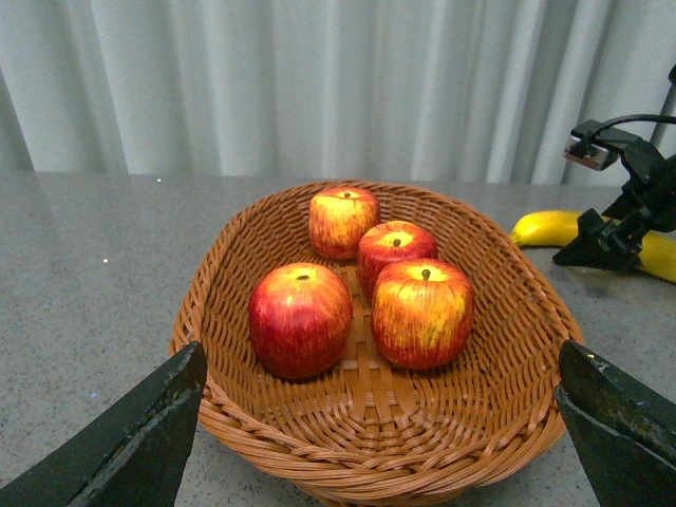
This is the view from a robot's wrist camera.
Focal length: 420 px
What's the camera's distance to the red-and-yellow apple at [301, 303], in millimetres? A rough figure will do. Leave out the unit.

256

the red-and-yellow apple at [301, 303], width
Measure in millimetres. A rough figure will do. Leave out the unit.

65

